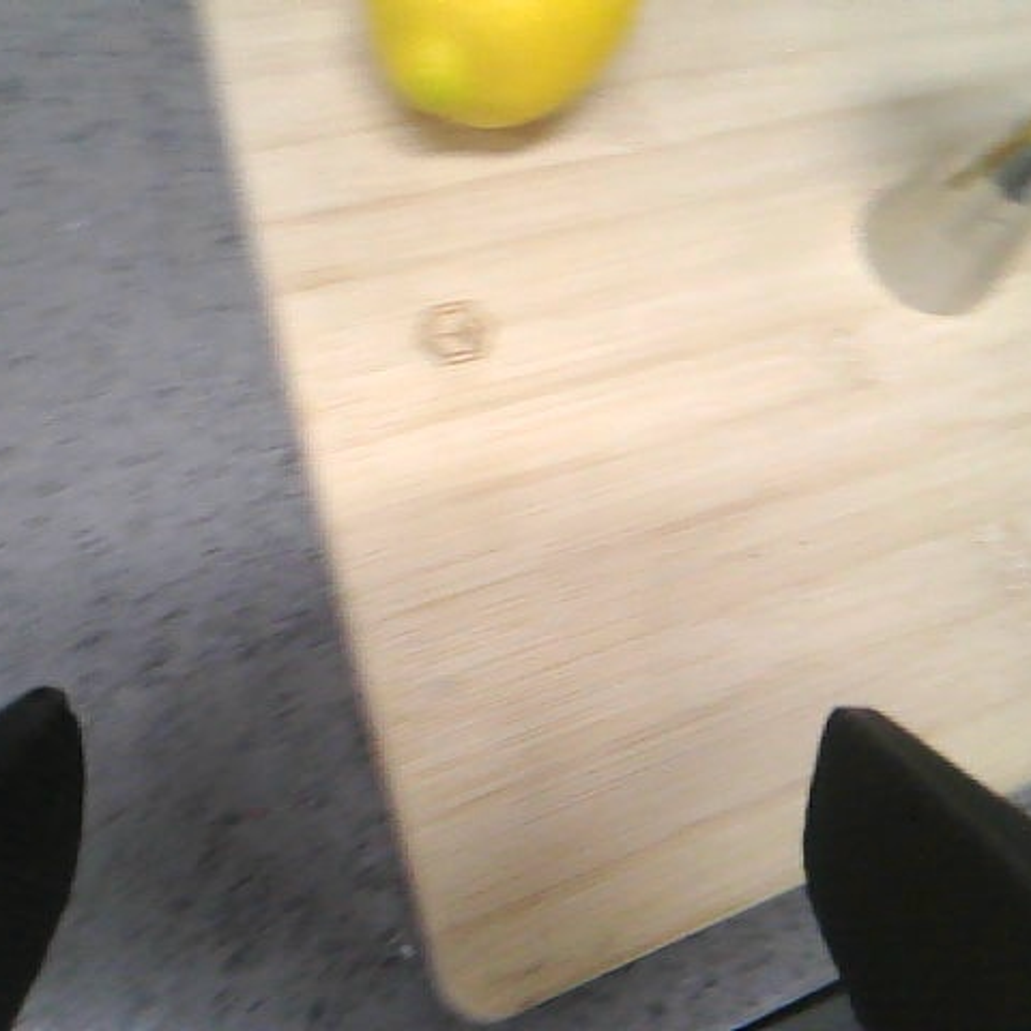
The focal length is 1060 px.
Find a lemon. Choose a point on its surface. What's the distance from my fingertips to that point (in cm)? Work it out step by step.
Where the fingertips would meet: at (452, 773), depth ≈ 11.6 cm
Lemon: at (471, 63), depth ≈ 23.3 cm
Forward = object depth - fingertip depth = 23.3 - 11.6 = 11.7 cm
Right of the fingertips ≈ 0.4 cm
Down from the fingertips ≈ -12.3 cm
Distance = sqrt(forward^2 + right^2 + down^2) = sqrt(11.7^2 + 0.4^2 + (-12.3)^2) = 17.0 cm
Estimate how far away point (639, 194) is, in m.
0.276
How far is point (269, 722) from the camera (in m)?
0.231
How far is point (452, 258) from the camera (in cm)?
25.8
